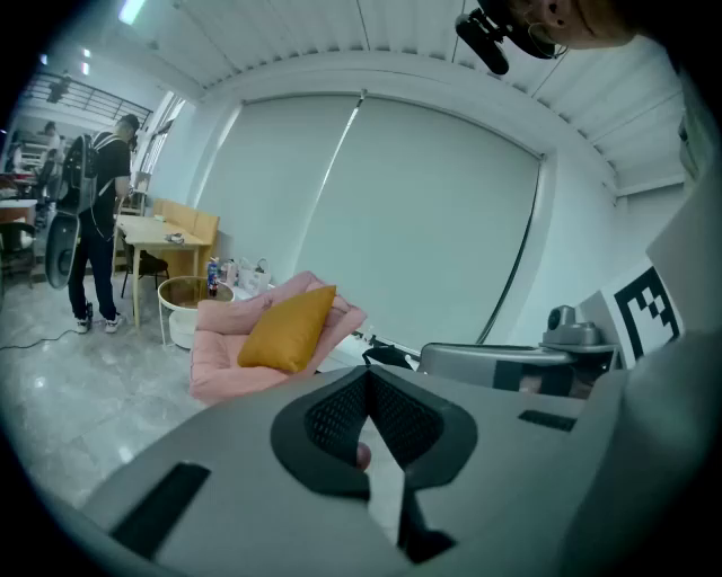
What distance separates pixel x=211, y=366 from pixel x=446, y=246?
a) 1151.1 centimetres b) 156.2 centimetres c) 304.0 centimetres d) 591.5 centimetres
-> b)
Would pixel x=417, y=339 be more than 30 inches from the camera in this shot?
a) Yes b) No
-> a)
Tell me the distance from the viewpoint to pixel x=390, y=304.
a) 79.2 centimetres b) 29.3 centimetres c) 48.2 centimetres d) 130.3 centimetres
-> d)
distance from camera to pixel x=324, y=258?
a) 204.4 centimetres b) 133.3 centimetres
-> b)
